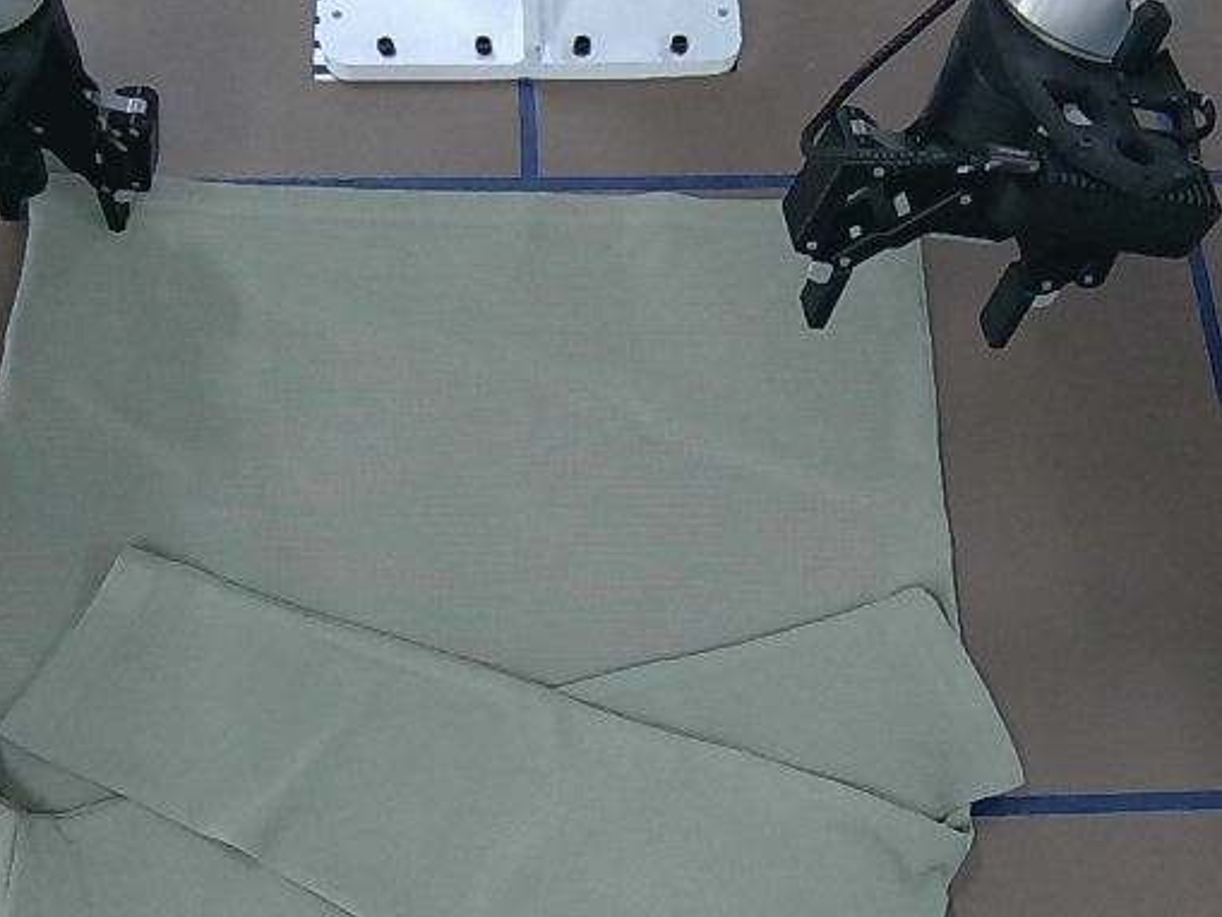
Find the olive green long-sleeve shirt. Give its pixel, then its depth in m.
(476, 771), 0.831 m
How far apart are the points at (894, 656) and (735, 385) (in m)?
0.185
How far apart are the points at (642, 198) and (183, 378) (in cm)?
28.9
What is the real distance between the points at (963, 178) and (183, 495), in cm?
44.7
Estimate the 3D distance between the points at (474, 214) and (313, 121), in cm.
12.6
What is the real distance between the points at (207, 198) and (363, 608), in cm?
28.3
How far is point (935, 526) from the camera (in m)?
0.903
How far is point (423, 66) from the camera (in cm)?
101.9
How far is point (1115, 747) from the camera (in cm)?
86.6
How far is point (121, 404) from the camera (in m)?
0.914
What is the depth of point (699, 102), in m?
1.025
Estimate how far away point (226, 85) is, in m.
1.020
